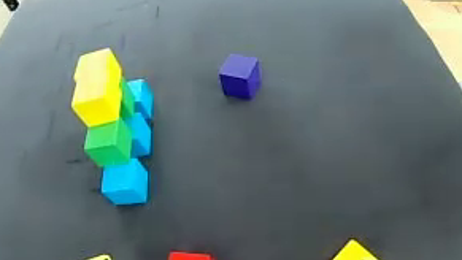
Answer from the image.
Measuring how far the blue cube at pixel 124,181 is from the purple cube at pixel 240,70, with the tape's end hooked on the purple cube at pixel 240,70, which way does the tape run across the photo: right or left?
Left.

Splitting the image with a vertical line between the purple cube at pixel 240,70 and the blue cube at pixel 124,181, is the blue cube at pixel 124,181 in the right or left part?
Left.

